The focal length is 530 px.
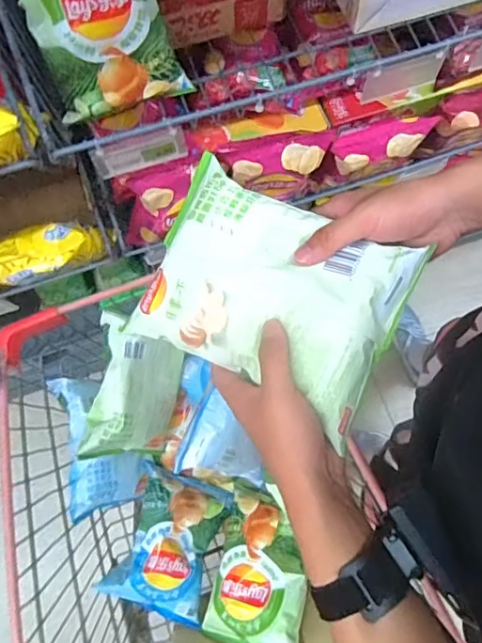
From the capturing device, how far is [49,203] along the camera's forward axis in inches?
34.68

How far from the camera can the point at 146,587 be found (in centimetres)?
76.5

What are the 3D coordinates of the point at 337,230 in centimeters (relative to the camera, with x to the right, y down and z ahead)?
(7.1, -6.6, 37.8)

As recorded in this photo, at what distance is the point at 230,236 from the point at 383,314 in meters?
0.130

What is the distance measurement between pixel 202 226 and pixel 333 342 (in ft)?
0.457

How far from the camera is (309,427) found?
0.365m

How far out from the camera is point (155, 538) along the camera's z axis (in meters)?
0.773

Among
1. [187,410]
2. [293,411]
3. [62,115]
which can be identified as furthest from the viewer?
[187,410]

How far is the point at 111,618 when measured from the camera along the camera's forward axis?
81.1cm

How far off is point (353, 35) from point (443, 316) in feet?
2.564

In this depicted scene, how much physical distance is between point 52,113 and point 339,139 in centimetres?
39.1

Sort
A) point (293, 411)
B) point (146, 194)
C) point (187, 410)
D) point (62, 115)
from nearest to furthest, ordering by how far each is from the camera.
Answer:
point (293, 411)
point (62, 115)
point (146, 194)
point (187, 410)

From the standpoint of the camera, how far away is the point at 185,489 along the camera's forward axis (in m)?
0.818

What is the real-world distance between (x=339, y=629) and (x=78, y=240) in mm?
579

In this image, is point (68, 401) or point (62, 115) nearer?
point (62, 115)

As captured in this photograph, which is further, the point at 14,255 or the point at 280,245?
the point at 14,255

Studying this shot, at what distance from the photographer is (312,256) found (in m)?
0.385

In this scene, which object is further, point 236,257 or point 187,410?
point 187,410

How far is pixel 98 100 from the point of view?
24.30 inches

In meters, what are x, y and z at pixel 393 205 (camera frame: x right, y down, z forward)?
(0.109, -0.083, 0.365)

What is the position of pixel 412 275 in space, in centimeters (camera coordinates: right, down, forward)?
(12.9, -3.5, 38.7)

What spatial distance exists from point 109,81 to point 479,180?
1.430 feet

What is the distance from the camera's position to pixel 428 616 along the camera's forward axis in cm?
33.4
